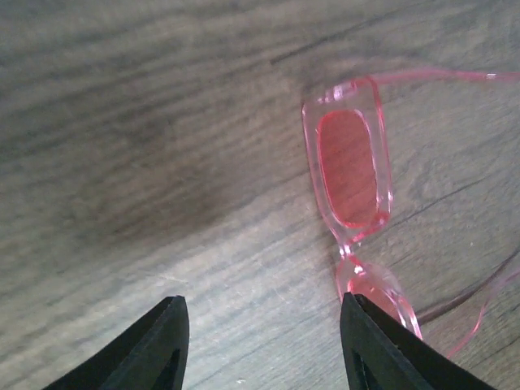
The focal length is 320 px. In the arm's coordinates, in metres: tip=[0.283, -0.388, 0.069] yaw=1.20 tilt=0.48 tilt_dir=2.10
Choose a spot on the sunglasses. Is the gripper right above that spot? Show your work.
Sunglasses: at (349, 175)
Going straight down, the gripper lands at: (227, 265)
Offset right in the picture ≈ 0.063 m
Offset up in the picture ≈ 0.042 m
Picture right, in the arm's axes = (cos(yaw), sin(yaw)) = (cos(1.20), sin(1.20)) = (0.362, 0.932)
Picture up, in the arm's axes = (-sin(yaw), cos(yaw)) = (-0.932, 0.362)
Move = offset right * picture right + offset up * picture up = 0.063 * (0.362, 0.932) + 0.042 * (-0.932, 0.362) = (-0.016, 0.074) m
New position = tip + move = (0.283, -0.388) + (-0.016, 0.074) = (0.267, -0.314) m
Length of the move = sqrt((-0.016)^2 + 0.074^2) = 0.076 m
Lined up (within 0.02 m)? 0.076 >= 0.02, so no
